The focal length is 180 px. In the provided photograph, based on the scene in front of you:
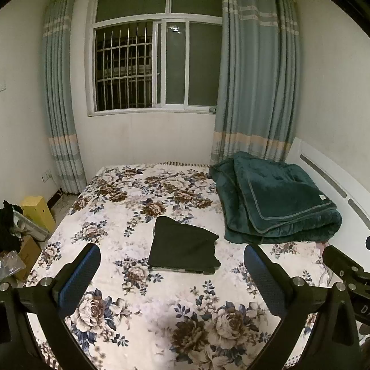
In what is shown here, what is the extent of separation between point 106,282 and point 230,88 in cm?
171.6

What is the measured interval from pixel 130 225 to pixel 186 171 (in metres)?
0.745

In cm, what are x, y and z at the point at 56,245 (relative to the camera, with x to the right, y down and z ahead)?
(-75.9, 35.7, 78.4)

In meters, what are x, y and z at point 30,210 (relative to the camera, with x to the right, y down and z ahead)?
(-1.501, 0.234, 1.195)

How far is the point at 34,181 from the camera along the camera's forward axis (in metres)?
1.451

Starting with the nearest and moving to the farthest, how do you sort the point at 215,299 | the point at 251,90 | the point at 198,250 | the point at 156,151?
the point at 215,299, the point at 198,250, the point at 251,90, the point at 156,151

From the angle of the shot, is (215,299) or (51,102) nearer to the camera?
(215,299)

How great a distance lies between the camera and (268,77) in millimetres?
1334

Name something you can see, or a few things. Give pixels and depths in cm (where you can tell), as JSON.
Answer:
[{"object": "barred window", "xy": [153, 66]}, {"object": "yellow box", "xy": [37, 209], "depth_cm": 120.4}, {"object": "folded dark garment", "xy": [184, 246], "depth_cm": 74.9}, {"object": "bed", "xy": [141, 298], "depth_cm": 59.8}, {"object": "folded green quilt", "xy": [278, 202], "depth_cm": 83.7}, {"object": "cardboard box", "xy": [27, 250], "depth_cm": 95.4}]

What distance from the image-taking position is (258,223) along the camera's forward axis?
2.557 ft

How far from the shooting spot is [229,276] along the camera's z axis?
73.1cm

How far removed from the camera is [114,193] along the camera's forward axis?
122.5 cm

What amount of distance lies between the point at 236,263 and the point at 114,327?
64.6 cm

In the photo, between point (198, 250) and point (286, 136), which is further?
point (286, 136)

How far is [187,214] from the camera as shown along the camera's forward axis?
109.0cm

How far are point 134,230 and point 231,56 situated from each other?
1631 mm

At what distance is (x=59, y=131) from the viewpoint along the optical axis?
1.495 metres

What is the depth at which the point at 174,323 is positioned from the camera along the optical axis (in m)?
0.522
